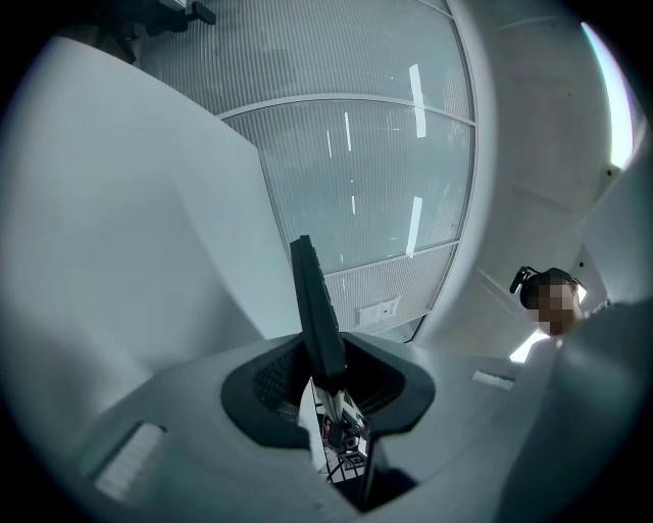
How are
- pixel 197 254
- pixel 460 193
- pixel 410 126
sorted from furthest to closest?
pixel 460 193 > pixel 410 126 > pixel 197 254

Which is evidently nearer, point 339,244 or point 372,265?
point 339,244

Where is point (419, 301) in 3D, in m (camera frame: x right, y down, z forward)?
(1.126, 0.527, 1.694)

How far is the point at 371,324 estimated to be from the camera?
1.680 m

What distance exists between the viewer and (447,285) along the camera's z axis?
1649 millimetres

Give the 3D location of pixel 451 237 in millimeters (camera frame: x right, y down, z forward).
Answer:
(1218, -213, 1278)

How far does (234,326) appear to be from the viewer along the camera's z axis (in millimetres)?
215

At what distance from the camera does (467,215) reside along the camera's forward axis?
1143 millimetres

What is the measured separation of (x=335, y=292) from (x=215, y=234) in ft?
3.724

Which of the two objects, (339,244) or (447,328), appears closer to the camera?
(339,244)

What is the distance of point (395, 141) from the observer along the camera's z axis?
2.485 ft

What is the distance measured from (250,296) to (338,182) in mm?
776

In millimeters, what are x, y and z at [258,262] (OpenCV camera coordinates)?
(-200, 9, 422)

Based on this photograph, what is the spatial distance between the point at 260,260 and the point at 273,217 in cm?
47.1

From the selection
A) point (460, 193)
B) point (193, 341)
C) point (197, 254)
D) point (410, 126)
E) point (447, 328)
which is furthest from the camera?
point (447, 328)

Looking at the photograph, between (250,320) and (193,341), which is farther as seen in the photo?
(250,320)

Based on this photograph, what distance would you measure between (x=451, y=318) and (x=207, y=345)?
3273mm

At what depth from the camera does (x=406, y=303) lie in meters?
1.629

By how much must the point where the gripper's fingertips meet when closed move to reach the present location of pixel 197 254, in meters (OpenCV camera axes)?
(-0.180, -0.059, 0.058)

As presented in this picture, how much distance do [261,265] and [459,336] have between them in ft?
10.694

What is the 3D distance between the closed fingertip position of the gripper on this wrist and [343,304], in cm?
133.9

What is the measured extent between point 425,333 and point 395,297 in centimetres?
155.8

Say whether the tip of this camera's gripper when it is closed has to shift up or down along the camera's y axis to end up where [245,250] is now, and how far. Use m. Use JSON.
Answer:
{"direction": "up", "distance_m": 0.073}

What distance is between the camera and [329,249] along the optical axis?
105.2 cm

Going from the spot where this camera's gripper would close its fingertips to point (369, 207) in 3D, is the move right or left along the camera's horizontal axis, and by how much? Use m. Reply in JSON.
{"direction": "right", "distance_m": 0.263}

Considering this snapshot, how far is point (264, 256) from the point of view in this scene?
1.633 ft

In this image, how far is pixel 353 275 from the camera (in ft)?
4.006
